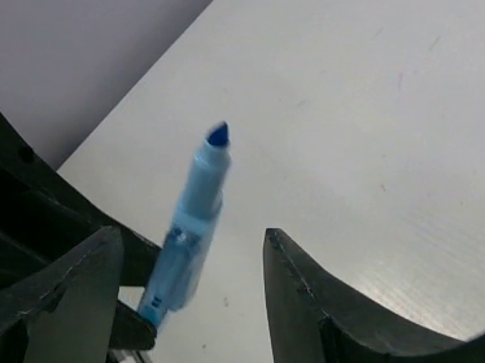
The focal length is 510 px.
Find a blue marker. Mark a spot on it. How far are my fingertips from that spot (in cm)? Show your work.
Where the fingertips would meet: at (189, 240), depth ≈ 14.9 cm
Blue marker: at (170, 288), depth ≈ 16.5 cm
Ahead = object depth - fingertip depth = 16.5 - 14.9 = 1.6 cm
Right of the fingertips ≈ -0.7 cm
Down from the fingertips ≈ 1.8 cm
Straight-line distance = √(ahead² + right² + down²) = √(1.6² + (-0.7)² + 1.8²) = 2.5 cm
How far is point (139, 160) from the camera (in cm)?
62.5
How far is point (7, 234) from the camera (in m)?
0.216
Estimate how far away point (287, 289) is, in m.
0.102
